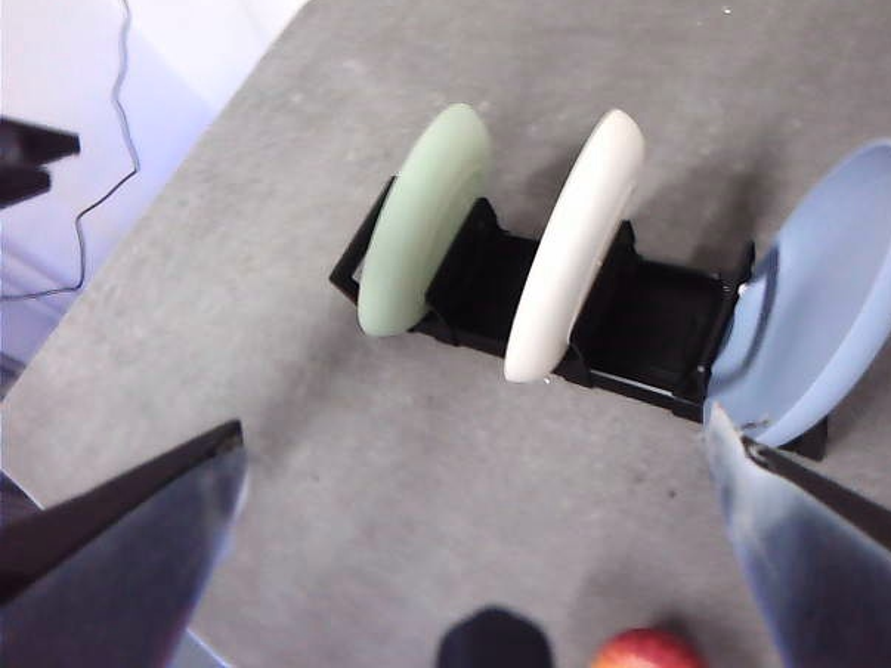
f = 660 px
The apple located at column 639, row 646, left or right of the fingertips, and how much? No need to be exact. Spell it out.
Right nine centimetres
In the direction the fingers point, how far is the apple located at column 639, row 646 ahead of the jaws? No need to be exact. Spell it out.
Sixteen centimetres
